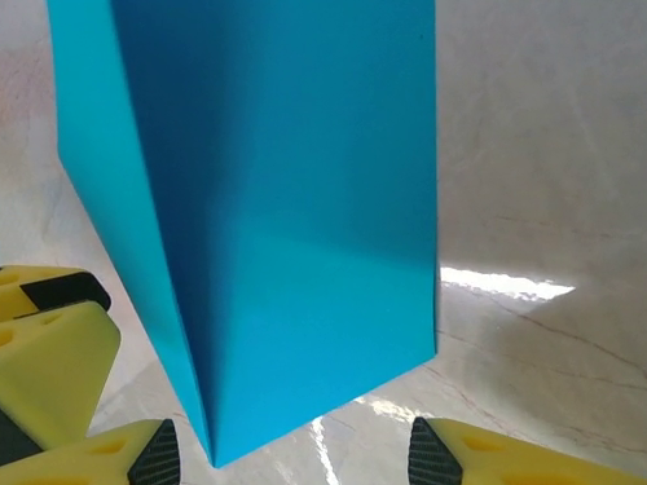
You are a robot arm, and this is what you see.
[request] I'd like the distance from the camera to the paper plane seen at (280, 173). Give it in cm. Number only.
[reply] 10.8
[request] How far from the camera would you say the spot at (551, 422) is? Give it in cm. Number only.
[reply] 9.4
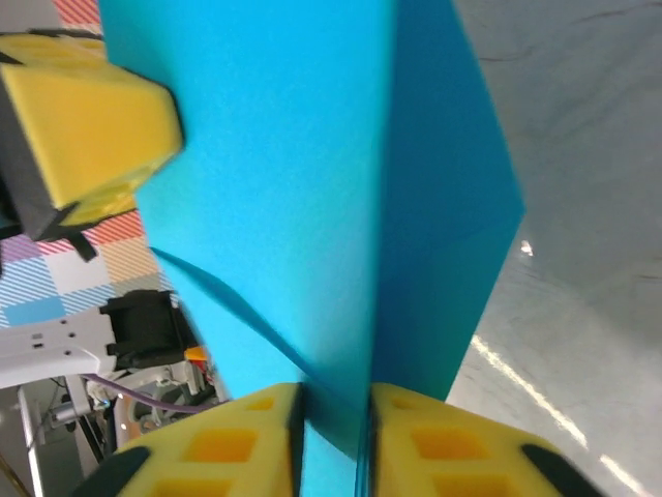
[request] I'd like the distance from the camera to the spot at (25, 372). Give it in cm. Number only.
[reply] 40.3
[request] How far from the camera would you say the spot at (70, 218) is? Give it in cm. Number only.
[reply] 12.0
